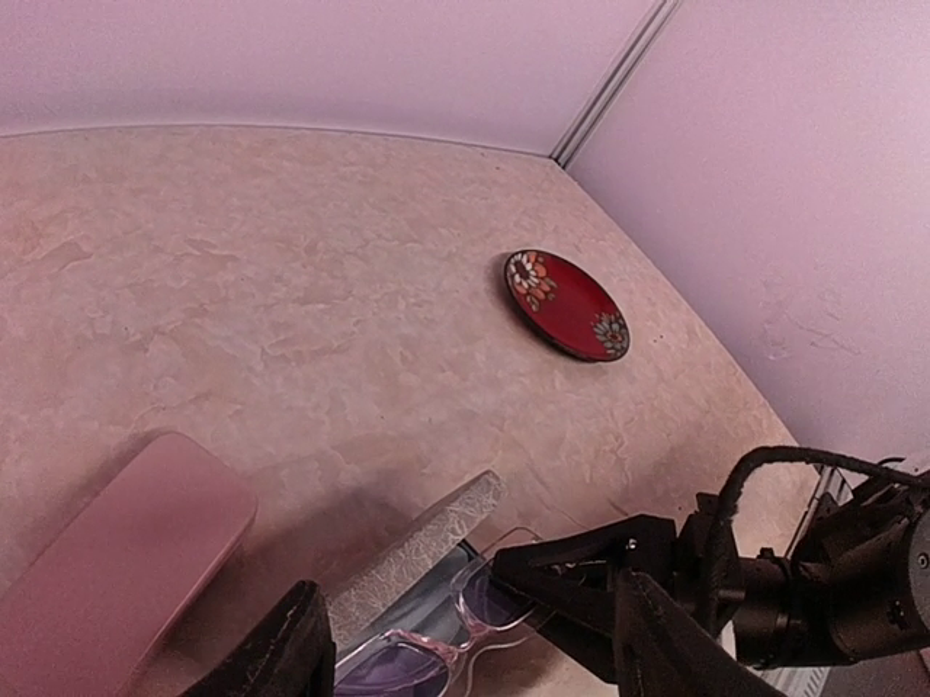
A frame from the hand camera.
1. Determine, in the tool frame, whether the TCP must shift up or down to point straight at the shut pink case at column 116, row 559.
down
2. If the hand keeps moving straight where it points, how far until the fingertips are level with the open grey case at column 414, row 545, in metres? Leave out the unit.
0.090
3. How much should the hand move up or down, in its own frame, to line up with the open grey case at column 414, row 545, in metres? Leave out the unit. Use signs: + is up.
-0.081
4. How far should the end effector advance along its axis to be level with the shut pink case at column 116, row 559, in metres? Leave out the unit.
0.061
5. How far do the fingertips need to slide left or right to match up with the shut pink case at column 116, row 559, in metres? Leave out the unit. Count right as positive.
-0.161
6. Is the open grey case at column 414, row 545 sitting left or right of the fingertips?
left
